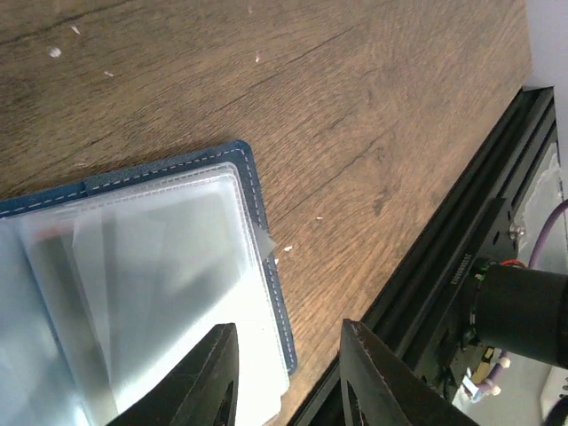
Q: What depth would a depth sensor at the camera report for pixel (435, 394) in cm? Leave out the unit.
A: 5.7
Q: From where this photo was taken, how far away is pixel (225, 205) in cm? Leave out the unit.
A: 11.7
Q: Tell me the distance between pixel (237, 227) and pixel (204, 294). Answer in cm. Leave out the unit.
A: 2.5
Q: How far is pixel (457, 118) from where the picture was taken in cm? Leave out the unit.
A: 26.1
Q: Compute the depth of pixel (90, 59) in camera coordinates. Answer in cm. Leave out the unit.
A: 10.1
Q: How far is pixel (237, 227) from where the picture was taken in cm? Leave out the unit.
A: 12.1
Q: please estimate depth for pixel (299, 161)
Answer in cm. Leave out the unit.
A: 15.8
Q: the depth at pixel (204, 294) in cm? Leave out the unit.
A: 11.4
